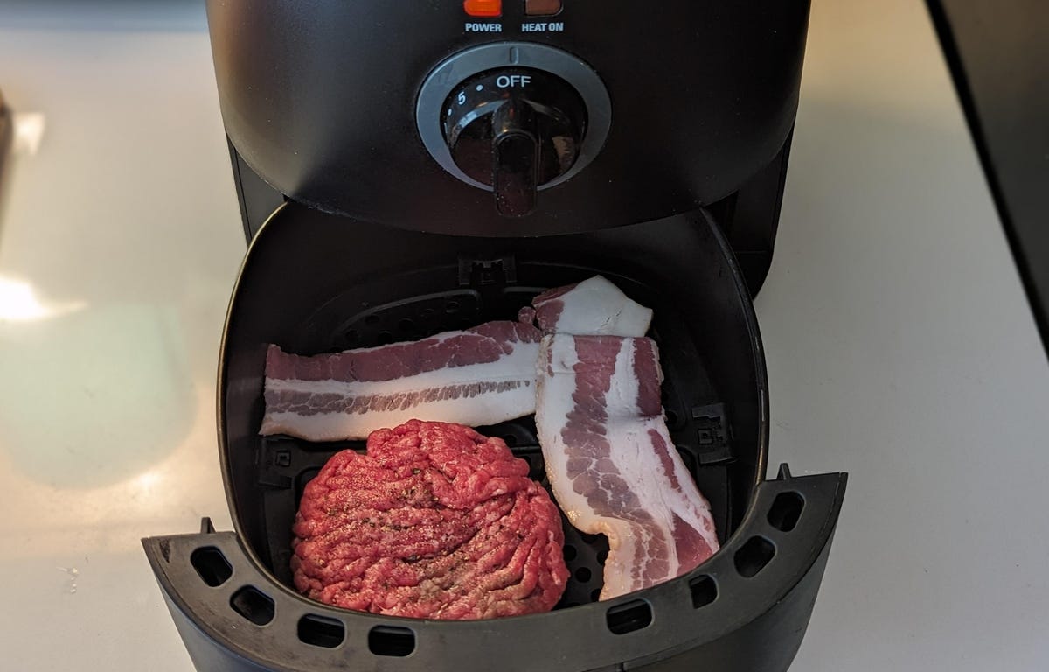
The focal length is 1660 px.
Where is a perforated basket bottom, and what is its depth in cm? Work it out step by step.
Position in the image: (516, 434)
Endpoints: (260, 437), (722, 437)
Size in the image = 722 - 260 = 462 px
Actual size ≈ 18.9 cm
Depth = focal length · actual size / size in the image = 1660 · 18.9 / 462 = 67.9 cm
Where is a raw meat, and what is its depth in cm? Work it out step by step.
Position in the image: (430, 529)
Endpoints: (295, 519), (562, 537)
Size in the image = √((562 - 295)² + (537 - 519)²) = 268 px
Actual size ≈ 10.4 cm
Depth = focal length · actual size / size in the image = 1660 · 10.4 / 268 = 64.4 cm
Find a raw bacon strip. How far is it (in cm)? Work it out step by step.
Position in the image: (403, 384)
Endpoints: (267, 403), (533, 366)
Size in the image = √((533 - 267)² + (403 - 366)²) = 269 px
Actual size ≈ 11.3 cm
Depth = focal length · actual size / size in the image = 1660 · 11.3 / 269 = 69.7 cm
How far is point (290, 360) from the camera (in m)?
0.681
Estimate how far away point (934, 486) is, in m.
0.708
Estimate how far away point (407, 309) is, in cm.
71.1
